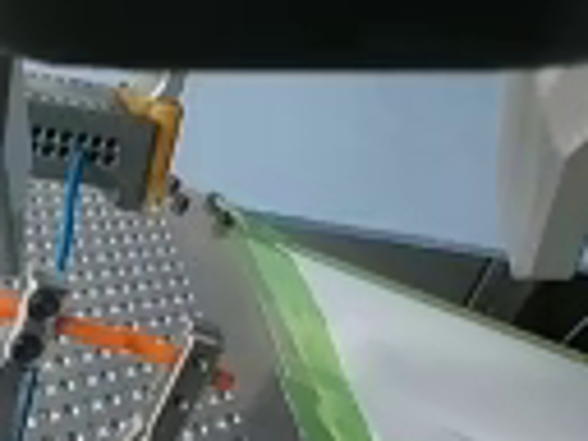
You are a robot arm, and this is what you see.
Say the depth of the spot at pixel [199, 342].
The camera is separated from the spot at pixel [199, 342] by 203 mm.
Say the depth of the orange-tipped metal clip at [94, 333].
The camera is separated from the orange-tipped metal clip at [94, 333] by 200 mm.
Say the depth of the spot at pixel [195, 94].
The camera is separated from the spot at pixel [195, 94] by 1003 mm.
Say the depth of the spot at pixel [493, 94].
The camera is separated from the spot at pixel [493, 94] by 1176 mm.
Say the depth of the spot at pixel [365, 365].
The camera is separated from the spot at pixel [365, 365] by 752 mm.
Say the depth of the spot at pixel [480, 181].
The camera is separated from the spot at pixel [480, 181] by 1032 mm.
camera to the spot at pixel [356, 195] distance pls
The camera is separated from the spot at pixel [356, 195] by 954 mm.
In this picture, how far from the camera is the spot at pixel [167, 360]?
The range from the camera to the spot at pixel [167, 360] is 207 mm.
